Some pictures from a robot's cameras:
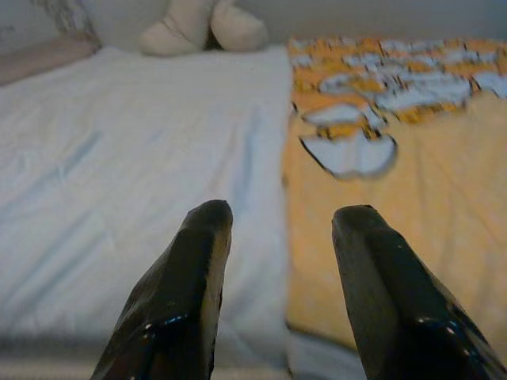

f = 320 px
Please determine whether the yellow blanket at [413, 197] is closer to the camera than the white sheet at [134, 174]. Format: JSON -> {"estimate": true}
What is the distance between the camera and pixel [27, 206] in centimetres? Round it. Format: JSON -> {"estimate_cm": 39}
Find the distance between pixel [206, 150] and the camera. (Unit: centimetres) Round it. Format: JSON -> {"estimate_cm": 50}
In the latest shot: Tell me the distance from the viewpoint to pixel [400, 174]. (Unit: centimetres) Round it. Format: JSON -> {"estimate_cm": 39}
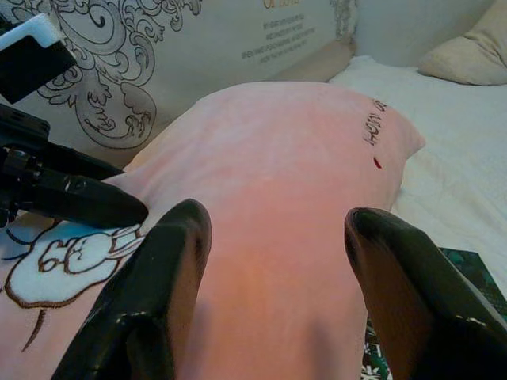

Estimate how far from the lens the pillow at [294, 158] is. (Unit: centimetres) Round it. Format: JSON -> {"estimate_cm": 22}
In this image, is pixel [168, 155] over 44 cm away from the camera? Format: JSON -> {"estimate": false}
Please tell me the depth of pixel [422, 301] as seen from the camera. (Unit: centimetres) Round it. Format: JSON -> {"estimate_cm": 6}
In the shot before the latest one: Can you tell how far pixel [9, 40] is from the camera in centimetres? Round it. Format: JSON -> {"estimate_cm": 94}
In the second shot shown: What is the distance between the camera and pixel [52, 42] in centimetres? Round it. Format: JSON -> {"estimate_cm": 18}
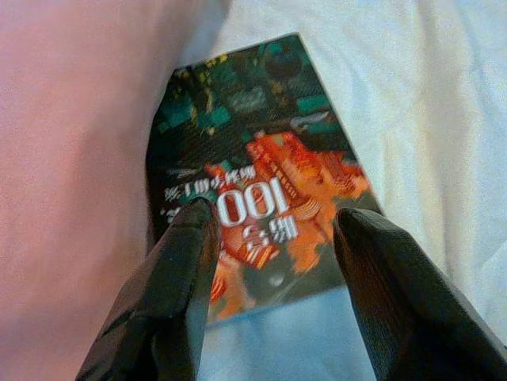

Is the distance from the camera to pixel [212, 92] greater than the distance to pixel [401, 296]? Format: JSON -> {"estimate": true}
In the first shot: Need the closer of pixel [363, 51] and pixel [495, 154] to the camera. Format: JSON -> {"estimate": "pixel [495, 154]"}
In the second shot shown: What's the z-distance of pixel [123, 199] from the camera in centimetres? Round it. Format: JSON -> {"estimate_cm": 21}
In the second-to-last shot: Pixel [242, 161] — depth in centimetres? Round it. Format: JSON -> {"estimate_cm": 22}
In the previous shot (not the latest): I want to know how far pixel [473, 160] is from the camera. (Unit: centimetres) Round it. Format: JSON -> {"estimate_cm": 51}
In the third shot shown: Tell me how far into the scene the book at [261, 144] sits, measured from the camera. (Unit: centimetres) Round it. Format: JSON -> {"estimate_cm": 23}
